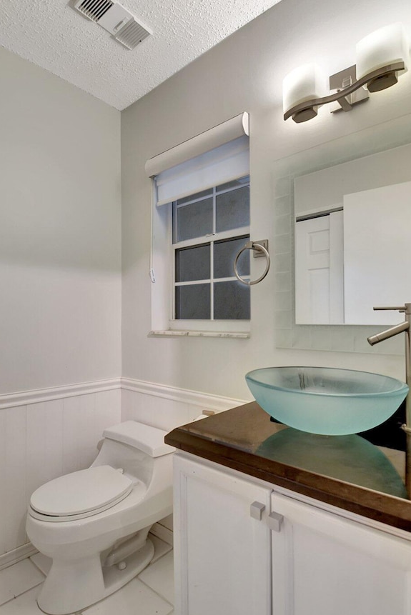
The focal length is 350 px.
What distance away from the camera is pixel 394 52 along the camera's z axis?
1030 mm

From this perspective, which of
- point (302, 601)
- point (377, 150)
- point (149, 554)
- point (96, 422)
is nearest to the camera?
point (302, 601)

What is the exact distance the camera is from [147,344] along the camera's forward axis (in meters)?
2.00

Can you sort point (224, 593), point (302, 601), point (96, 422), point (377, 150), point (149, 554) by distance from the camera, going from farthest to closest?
point (96, 422)
point (149, 554)
point (377, 150)
point (224, 593)
point (302, 601)

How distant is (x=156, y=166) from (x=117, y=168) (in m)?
0.44

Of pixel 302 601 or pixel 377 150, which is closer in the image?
pixel 302 601

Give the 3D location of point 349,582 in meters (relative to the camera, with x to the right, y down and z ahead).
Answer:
(0.27, 0.51, 0.65)

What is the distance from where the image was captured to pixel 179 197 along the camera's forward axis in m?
1.85

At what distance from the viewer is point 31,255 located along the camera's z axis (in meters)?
1.78

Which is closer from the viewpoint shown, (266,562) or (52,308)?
(266,562)

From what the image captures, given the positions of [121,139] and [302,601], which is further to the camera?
[121,139]

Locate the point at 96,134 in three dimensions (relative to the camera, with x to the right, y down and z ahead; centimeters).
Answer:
(-66, -104, 207)

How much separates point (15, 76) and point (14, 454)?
6.16 ft

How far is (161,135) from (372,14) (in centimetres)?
112

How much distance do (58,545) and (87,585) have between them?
299 millimetres

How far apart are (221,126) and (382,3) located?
2.25 ft

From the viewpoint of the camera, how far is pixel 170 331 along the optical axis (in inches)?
78.0

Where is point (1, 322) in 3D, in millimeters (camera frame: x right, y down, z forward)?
(-988, 72, 1655)

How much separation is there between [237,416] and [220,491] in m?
0.25

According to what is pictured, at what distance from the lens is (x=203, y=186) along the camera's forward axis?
5.66 ft

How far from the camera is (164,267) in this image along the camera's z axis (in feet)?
6.77

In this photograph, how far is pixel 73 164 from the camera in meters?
1.95

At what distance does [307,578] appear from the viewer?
70 cm
